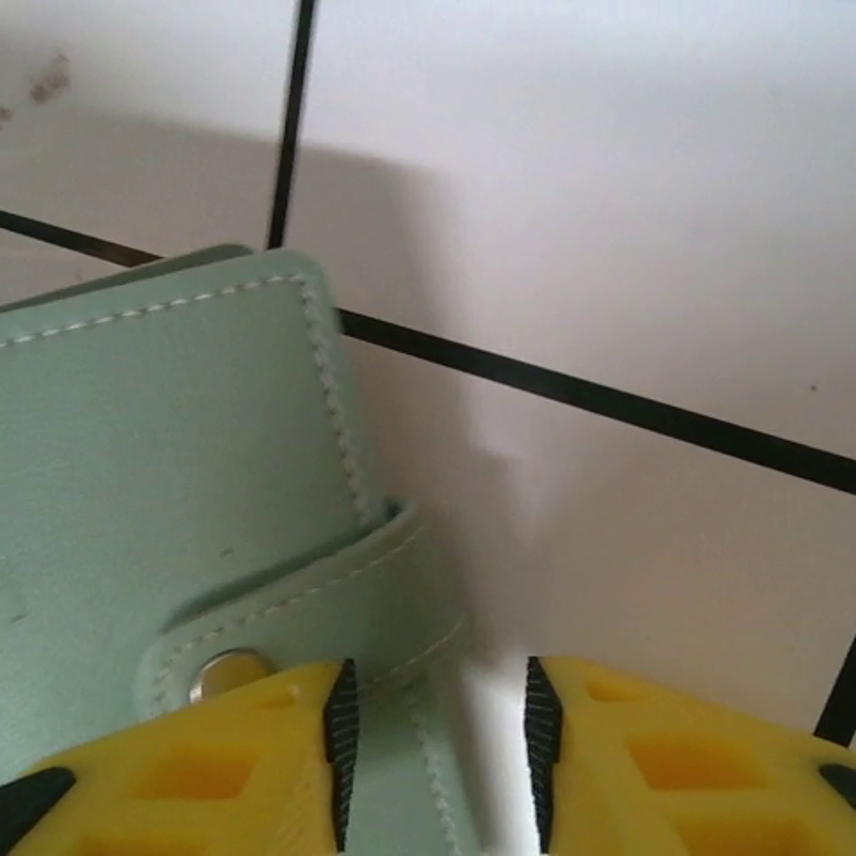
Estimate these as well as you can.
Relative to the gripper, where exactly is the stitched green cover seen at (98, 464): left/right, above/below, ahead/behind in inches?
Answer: Left: 1.6 inches, up: 1.2 inches and forward: 0.3 inches
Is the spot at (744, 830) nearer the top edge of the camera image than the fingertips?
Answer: No
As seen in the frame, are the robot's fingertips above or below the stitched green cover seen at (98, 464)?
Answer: Below
